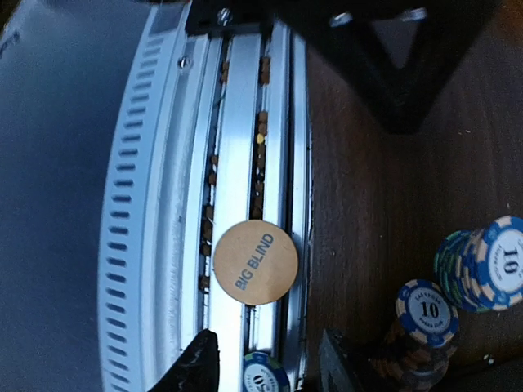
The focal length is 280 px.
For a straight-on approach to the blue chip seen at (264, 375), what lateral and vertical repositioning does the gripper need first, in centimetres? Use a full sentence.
Relative to where the gripper currently aims, the blue chip seen at (264, 375) lies 0.2 cm left and 6.2 cm down.
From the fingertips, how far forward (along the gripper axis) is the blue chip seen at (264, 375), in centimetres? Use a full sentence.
Ignoring sideways offset, the blue chip seen at (264, 375) is ahead of the fingertips along the gripper's axis by 2.1 cm.
